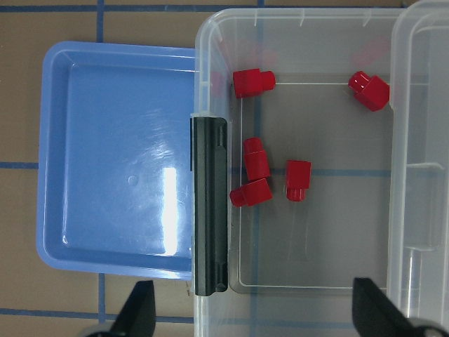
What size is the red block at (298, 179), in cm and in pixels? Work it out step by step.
Physical span ≈ 5.6 cm
Edge pixels: (297, 201), (299, 161)
Span in pixels = √((299 - 297)² + (201 - 161)²) = 40 px
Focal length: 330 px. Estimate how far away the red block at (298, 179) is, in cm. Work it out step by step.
Distance from the camera = focal length × physical span / span in pixels = 330 × 5.6 / 40 = 46.2 cm
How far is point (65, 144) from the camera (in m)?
0.497
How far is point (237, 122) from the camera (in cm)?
48.5
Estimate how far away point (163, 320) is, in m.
0.509
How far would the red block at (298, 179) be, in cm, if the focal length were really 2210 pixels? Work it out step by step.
Distance from the camera = focal length × physical span / span in pixels = 2210 × 5.6 / 40 = 309.4 cm
